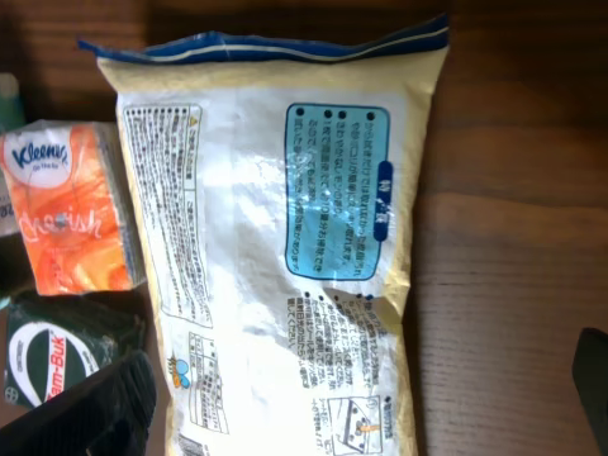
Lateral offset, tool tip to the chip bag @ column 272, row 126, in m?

0.026 m to the left.

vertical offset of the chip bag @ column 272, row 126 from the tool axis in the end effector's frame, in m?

0.045 m up.

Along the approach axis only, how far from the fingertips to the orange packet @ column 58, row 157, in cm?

9.4 cm.

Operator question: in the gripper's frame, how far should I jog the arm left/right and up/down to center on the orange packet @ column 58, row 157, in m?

0.123 m to the left and 0.027 m up.

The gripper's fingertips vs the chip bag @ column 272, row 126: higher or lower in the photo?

Lower.

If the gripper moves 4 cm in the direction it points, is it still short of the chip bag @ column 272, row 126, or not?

Yep.

